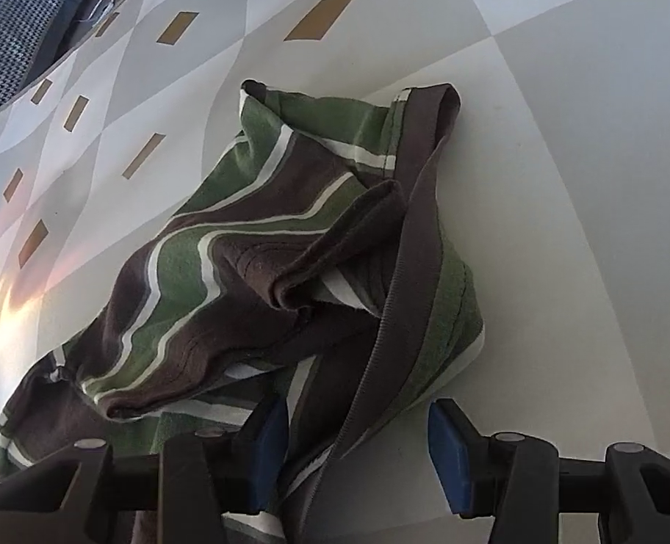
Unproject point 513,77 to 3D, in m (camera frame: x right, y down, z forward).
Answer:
(0.075, -0.083, 0.213)

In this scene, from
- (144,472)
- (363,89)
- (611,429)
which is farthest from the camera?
(363,89)

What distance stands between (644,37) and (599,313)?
0.394ft

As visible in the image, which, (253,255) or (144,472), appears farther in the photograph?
(253,255)

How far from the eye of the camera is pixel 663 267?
151mm

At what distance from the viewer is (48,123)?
653 mm

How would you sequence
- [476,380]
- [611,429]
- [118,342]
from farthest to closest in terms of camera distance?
1. [118,342]
2. [476,380]
3. [611,429]

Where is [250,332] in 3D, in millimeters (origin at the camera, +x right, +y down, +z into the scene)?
(-28, 20, 176)

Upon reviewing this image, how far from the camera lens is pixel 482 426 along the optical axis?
165mm

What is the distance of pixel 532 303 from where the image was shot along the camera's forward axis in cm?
17.3

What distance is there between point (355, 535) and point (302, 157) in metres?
0.134

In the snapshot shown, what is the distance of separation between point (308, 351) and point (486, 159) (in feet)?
0.344

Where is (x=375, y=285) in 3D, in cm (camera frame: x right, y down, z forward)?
(1.1, 0.4, 15.5)

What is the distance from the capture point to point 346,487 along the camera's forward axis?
0.598ft

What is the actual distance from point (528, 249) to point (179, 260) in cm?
12.8

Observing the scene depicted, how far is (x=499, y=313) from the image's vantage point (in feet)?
0.584

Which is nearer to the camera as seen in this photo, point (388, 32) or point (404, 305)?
point (404, 305)

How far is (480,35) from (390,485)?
19.8 centimetres

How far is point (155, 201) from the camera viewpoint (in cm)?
32.5

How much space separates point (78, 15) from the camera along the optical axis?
1.797 m

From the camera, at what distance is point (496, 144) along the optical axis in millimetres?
205

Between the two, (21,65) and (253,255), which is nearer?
(253,255)

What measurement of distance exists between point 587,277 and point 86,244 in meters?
0.330
